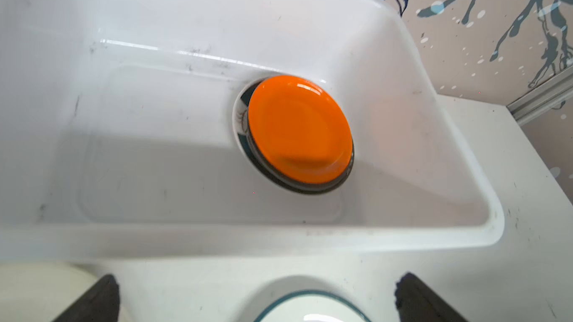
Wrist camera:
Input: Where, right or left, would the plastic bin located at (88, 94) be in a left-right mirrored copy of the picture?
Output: Right.
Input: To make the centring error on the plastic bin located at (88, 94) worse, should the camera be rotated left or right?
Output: Right.
